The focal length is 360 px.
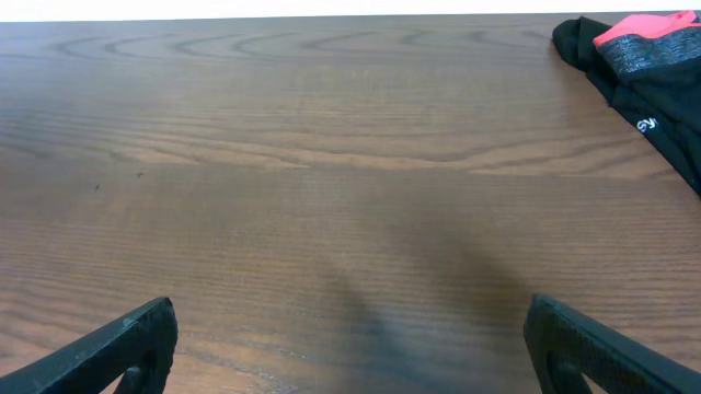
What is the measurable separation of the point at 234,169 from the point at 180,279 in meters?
0.113

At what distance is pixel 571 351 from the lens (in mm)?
77

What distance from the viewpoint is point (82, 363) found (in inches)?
2.49

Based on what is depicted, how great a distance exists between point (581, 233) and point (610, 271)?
32 millimetres

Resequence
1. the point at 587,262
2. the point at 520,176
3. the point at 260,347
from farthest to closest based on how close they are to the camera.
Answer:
1. the point at 520,176
2. the point at 587,262
3. the point at 260,347

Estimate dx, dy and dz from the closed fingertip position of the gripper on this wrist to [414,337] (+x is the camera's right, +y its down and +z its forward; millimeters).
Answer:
(41, 51, 119)

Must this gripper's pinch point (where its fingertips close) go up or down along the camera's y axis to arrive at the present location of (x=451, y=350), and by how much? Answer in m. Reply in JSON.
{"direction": "down", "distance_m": 0.057}

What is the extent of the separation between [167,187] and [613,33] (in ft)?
1.500

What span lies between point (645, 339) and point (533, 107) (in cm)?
23.6

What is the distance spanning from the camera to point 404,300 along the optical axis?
0.757 ft

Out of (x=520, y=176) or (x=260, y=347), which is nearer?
(x=260, y=347)

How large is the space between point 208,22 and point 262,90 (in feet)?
0.823

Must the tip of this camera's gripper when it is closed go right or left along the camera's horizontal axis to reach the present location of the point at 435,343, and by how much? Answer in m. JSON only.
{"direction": "right", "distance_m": 0.053}

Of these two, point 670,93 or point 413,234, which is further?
point 670,93

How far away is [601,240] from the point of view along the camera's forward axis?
0.829ft

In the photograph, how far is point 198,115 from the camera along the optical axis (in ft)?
1.277

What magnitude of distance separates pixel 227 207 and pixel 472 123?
245 millimetres

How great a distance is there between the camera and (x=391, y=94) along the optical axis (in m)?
0.394

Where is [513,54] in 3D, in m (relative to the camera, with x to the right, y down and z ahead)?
(0.208, -0.177, 0.441)

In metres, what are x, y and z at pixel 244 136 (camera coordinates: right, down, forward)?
(-0.103, -0.060, 0.358)

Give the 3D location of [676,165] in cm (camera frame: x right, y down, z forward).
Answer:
(27.4, -2.5, 29.3)

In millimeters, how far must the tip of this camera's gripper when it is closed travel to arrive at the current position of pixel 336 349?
131

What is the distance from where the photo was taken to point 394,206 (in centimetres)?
28.5

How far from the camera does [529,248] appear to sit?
9.88 inches

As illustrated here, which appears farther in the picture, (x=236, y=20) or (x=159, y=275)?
(x=236, y=20)

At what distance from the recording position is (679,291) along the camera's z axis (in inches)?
8.81

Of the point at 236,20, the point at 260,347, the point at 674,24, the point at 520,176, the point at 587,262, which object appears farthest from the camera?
the point at 236,20
